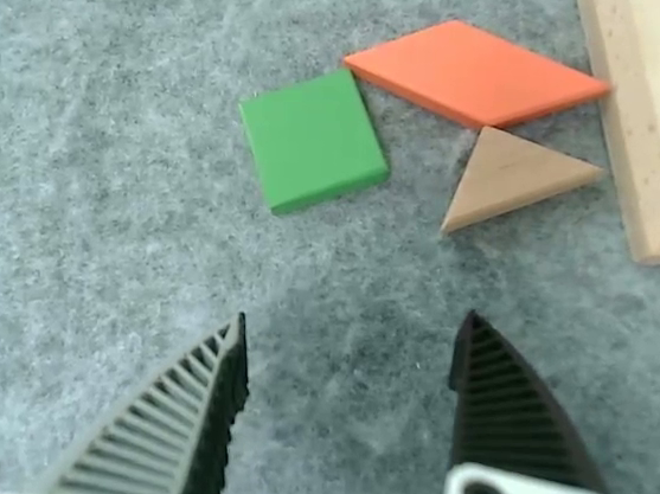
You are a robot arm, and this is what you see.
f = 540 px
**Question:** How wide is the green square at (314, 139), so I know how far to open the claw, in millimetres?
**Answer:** 33 millimetres.

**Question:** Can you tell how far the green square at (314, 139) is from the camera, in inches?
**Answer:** 5.7 inches.

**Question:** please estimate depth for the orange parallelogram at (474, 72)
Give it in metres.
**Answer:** 0.147 metres.

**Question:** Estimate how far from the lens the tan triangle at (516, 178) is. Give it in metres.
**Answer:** 0.138 metres.

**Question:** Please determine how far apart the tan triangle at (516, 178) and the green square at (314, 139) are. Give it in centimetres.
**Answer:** 5.3 centimetres.

